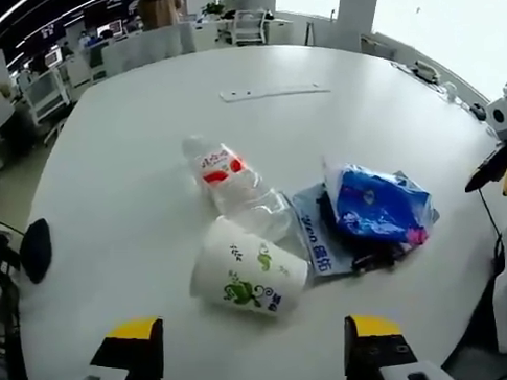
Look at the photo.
In the frame, the blue plastic packet located at (376,205) relative to the white power strip located at (234,95) is on the right.
For the blue plastic packet located at (376,205) versus the paper cup located at (242,271) in the camera frame, the vertical direction is up.
The paper cup located at (242,271) lies, in relation to the blue plastic packet located at (376,205), on the left side of it in the image.
Pushing the white power strip located at (234,95) to the paper cup located at (242,271) moves it, in depth from the camera, closer
